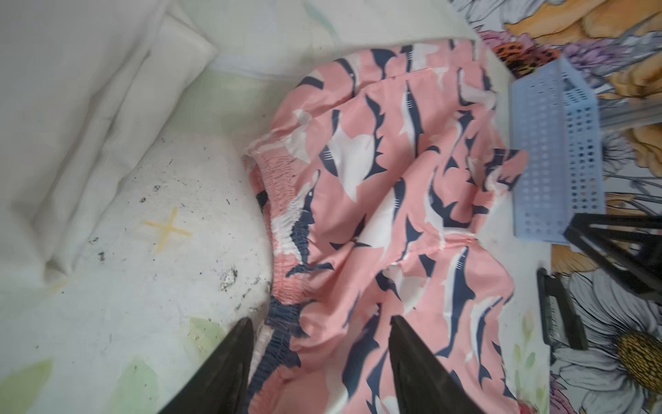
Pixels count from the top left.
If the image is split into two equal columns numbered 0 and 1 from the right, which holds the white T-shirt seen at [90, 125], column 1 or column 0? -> column 1
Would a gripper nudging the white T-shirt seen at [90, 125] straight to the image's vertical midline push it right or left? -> right
